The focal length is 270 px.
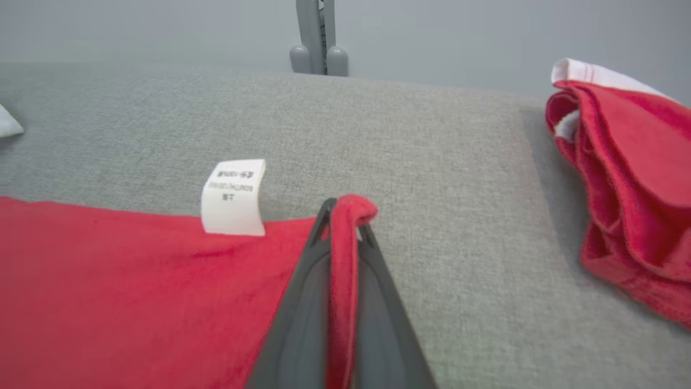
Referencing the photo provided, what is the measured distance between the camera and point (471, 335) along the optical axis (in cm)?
10.9

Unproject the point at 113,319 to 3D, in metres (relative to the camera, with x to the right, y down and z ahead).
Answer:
(-0.093, 0.053, 0.103)

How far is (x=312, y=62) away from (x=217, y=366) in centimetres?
53.2

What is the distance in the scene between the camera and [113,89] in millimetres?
224

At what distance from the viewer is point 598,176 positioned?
0.121 meters

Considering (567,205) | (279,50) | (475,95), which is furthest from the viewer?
(279,50)

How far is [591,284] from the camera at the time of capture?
4.72 inches

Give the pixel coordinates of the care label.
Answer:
[233,197]

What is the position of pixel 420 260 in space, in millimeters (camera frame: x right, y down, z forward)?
(38, 34, 127)

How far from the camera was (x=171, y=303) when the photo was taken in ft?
0.350

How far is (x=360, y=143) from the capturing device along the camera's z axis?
177mm

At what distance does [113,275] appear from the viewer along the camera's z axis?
0.113 metres

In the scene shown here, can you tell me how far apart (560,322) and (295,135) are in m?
0.176

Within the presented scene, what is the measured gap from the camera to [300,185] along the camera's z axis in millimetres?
154

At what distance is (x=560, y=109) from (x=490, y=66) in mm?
359

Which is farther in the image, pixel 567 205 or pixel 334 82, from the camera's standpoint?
pixel 334 82

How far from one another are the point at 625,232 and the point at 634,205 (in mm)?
12

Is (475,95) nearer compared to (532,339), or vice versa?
(532,339)
